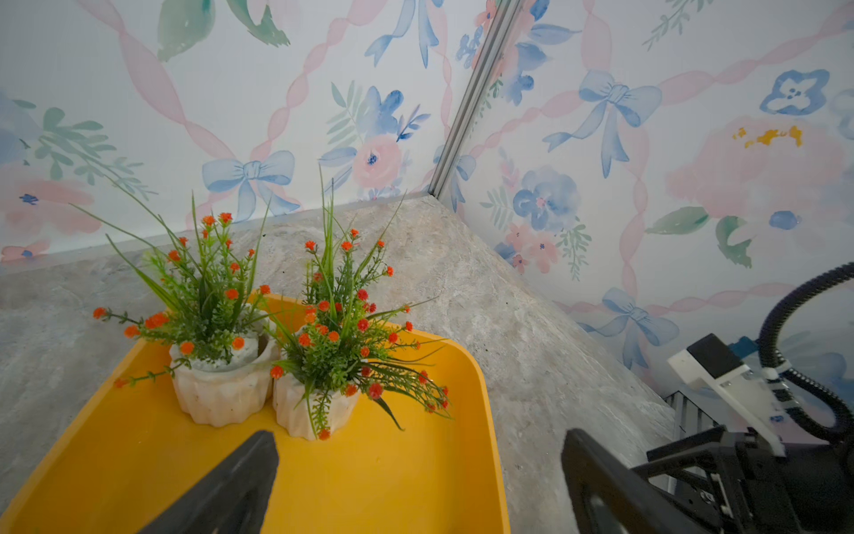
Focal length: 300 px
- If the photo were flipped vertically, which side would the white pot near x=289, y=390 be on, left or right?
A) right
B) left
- B
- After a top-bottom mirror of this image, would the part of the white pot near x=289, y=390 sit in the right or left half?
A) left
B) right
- A
